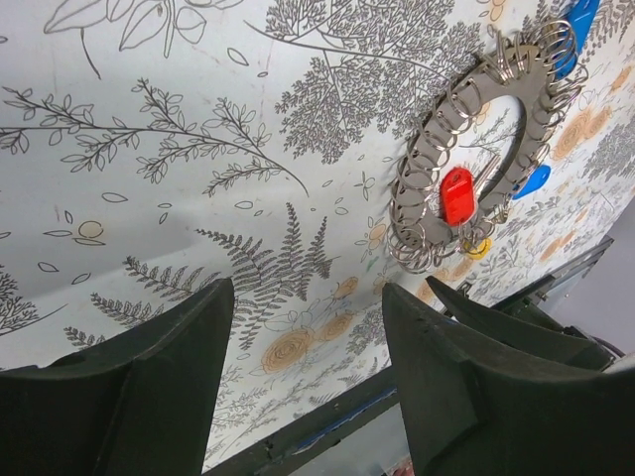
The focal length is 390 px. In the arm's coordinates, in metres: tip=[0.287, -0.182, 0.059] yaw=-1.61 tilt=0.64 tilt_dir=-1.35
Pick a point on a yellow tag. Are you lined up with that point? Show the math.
Yellow tag: at (483, 248)
Going straight down, the gripper lands at: (250, 229)
Gap right in the picture ≈ 0.222 m
Gap up in the picture ≈ -0.124 m
Picture right, in the arm's axes = (cos(yaw), sin(yaw)) = (cos(-1.61), sin(-1.61)) = (-0.039, -0.999)
Picture up, in the arm's axes = (-sin(yaw), cos(yaw)) = (0.999, -0.039)
Move = gap right × picture right + gap up × picture up = 0.222 × (-0.039, -0.999) + (-0.124) × (0.999, -0.039) = (-0.133, -0.217) m
Goal = tip + move = (0.287, -0.182) + (-0.133, -0.217) = (0.154, -0.399) m
Length of the move = √((-0.133)² + (-0.217)²) = 0.255 m
Lined up (within 0.02 m)? 0.255 ≥ 0.02, so no
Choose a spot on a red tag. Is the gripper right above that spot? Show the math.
Red tag: at (457, 187)
Going straight down, the gripper lands at: (250, 229)
Gap right in the picture ≈ 0.143 m
Gap up in the picture ≈ -0.027 m (as if seen from straight overhead; perspective puts the point's pixel above the landing spot)
Picture right, in the arm's axes = (cos(yaw), sin(yaw)) = (cos(-1.61), sin(-1.61)) = (-0.039, -0.999)
Picture up, in the arm's axes = (-sin(yaw), cos(yaw)) = (0.999, -0.039)
Move = gap right × picture right + gap up × picture up = 0.143 × (-0.039, -0.999) + (-0.027) × (0.999, -0.039) = (-0.033, -0.142) m
Goal = tip + move = (0.287, -0.182) + (-0.033, -0.142) = (0.254, -0.324) m
Length of the move = √((-0.033)² + (-0.142)²) = 0.146 m
Lined up (within 0.02 m)? 0.146 ≥ 0.02, so no
